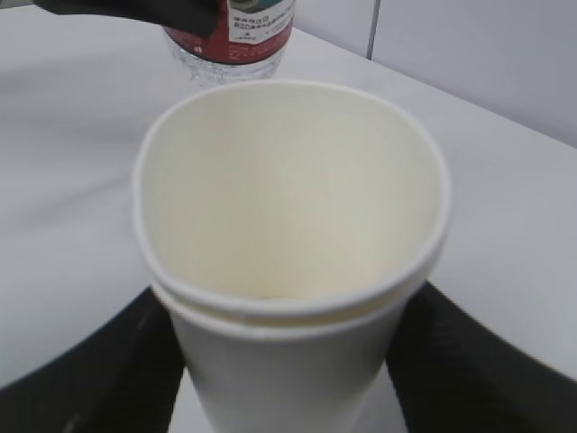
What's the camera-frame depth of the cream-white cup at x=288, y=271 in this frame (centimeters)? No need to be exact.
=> 15
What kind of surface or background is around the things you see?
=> The surroundings are plain, pale grey-white surfaces.
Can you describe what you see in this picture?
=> A cream-white cup-like object is close to the camera between my dark gripper fingers, with part of a red-labelled container and a dark, blurry shape near the top, against a plain pale background.
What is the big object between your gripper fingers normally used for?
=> It looks like a cup, which is normally used for holding drinks.
